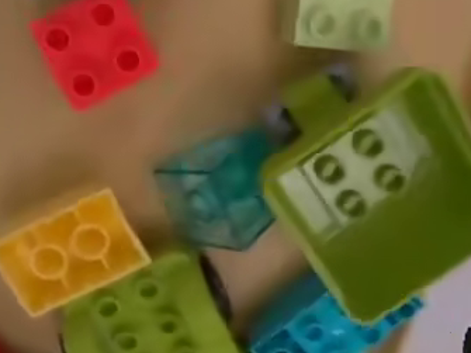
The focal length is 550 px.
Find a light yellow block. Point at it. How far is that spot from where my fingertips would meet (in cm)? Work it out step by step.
Where the fingertips would meet: at (196, 335), depth ≈ 9.5 cm
Light yellow block: at (71, 253), depth ≈ 19.3 cm
Ahead = object depth - fingertip depth = 19.3 - 9.5 = 9.8 cm
Right of the fingertips ≈ -4.4 cm
Down from the fingertips ≈ 0.7 cm
Total distance = √(ahead² + right² + down²) = √(9.8² + (-4.4)² + 0.7²) = 10.8 cm
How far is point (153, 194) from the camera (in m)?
0.211
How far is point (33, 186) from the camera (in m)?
0.208
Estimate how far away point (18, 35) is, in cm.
19.3
